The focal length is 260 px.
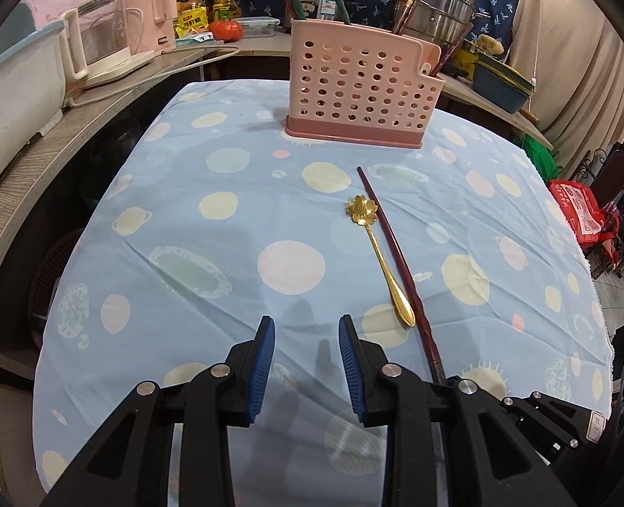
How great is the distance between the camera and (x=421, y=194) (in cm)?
24.7

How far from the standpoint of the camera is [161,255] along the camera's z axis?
0.18m

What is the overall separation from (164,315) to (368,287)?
0.484 feet

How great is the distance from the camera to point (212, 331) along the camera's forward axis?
0.15 metres

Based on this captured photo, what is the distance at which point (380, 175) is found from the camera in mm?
257

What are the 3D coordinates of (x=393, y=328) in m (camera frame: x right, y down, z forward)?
(0.057, 0.052, 0.166)

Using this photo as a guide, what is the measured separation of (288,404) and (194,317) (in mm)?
83

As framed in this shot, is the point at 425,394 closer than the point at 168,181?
Yes

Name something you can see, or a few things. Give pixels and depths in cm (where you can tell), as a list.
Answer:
- spoon (382, 259): 19.7 cm
- glass kettle (101, 40)
- white tub (10, 106)
- red bag (579, 210)
- blue container (501, 82)
- basket (359, 89): 23.7 cm

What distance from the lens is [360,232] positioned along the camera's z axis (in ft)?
0.69

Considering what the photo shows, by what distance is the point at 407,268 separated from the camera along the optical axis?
0.19m

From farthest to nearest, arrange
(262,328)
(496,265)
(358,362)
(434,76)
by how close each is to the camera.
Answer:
(434,76)
(496,265)
(262,328)
(358,362)

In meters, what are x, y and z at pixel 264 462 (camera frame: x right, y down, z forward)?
(-0.027, 0.121, 0.109)

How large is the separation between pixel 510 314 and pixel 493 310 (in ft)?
0.08

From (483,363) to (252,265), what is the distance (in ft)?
0.64

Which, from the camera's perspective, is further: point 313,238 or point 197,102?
point 197,102

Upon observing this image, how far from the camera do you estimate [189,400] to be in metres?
0.06

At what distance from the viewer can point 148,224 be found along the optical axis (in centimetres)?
19.0
